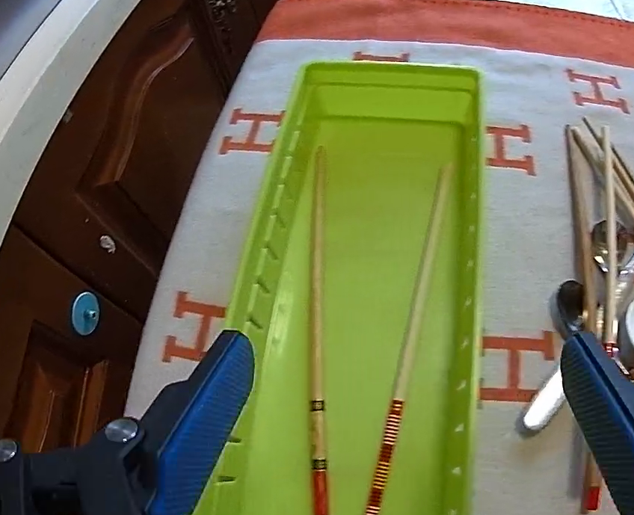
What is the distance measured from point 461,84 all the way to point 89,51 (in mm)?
282

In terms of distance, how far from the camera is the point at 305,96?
28.9cm

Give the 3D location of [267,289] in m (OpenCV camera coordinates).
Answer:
(-0.027, 0.018, 0.252)

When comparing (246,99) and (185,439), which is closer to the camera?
(185,439)

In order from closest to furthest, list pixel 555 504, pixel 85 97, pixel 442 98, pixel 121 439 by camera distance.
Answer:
1. pixel 121 439
2. pixel 555 504
3. pixel 442 98
4. pixel 85 97

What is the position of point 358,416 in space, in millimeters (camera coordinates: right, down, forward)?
(19, 82, 226)

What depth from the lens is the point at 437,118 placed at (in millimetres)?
296

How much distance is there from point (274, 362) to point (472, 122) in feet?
0.606

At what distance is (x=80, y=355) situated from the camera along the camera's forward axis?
14.30 inches

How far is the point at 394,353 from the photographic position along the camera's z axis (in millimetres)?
238

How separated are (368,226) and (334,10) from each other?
9.22 inches

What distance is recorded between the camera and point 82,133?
0.341 meters

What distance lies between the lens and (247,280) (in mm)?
229

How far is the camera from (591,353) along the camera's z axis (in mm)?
93

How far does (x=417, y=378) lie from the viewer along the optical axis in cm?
23.0

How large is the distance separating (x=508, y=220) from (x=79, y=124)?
0.336 metres

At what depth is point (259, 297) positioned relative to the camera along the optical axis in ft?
0.793

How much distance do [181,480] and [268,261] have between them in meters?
0.175

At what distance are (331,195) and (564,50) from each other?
0.239 m

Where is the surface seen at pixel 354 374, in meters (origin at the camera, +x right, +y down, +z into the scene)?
(0.018, 0.061, 0.236)

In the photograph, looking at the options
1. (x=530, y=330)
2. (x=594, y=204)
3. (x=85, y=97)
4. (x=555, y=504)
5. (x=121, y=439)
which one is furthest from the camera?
(x=85, y=97)

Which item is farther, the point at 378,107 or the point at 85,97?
the point at 85,97

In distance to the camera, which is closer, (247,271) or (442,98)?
(247,271)
